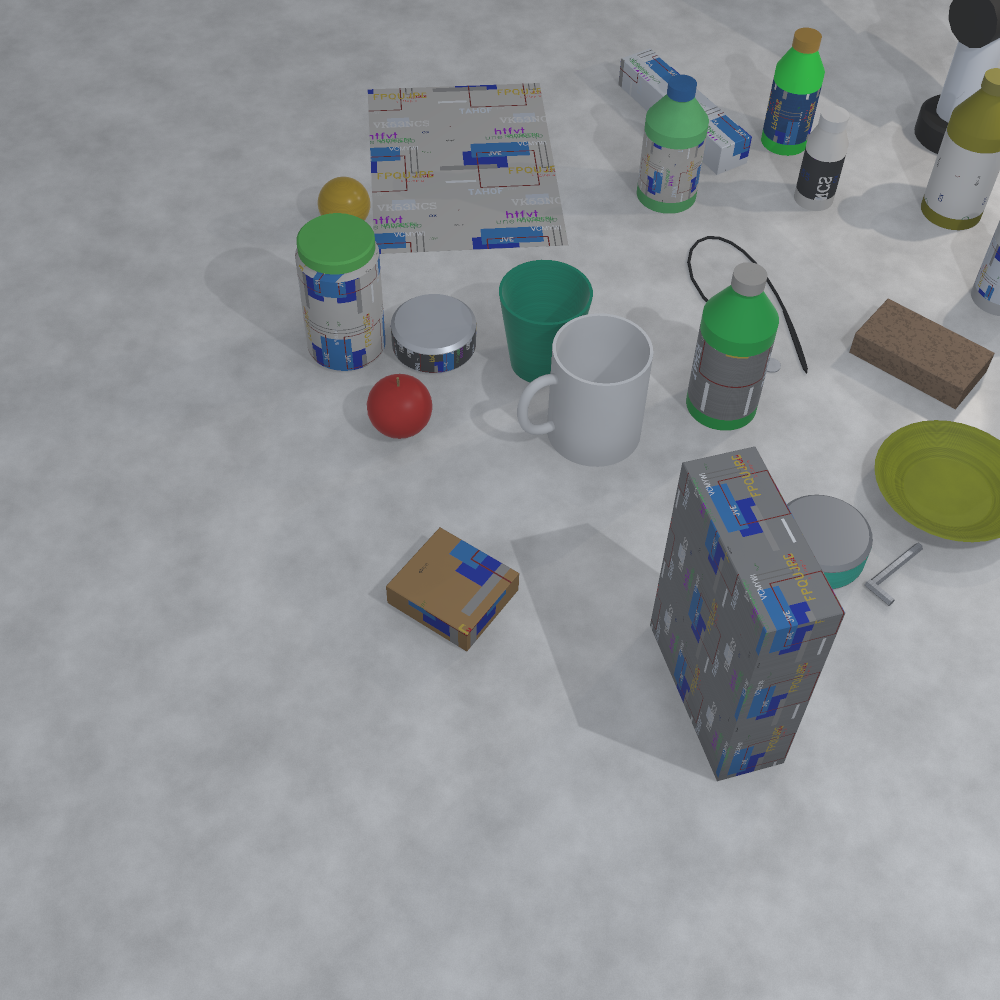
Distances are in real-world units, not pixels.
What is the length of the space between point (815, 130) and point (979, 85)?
0.218m

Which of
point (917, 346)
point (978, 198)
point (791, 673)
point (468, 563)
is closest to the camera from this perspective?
point (791, 673)

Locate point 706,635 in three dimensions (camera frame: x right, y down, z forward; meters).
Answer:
(0.155, 0.102, 0.989)

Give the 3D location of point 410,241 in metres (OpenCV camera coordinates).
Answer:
(-0.097, -0.281, 1.429)

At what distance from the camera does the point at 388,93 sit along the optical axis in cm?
159.3

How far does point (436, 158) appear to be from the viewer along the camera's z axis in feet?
4.980

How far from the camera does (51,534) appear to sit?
3.872 ft

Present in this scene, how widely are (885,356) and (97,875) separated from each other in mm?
867

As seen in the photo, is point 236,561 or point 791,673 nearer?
point 791,673

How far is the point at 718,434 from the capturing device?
126.7 cm

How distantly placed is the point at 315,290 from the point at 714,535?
49.1 centimetres

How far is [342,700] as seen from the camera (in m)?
1.082

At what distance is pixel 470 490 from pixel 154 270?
1.468 feet

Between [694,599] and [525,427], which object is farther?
[525,427]

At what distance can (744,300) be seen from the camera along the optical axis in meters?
1.164

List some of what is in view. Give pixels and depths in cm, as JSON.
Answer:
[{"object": "hex key", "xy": [889, 572], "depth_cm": 116.2}, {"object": "bottle", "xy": [794, 95], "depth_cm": 146.9}]

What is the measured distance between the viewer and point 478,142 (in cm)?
153.7

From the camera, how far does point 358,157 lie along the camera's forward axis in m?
1.517
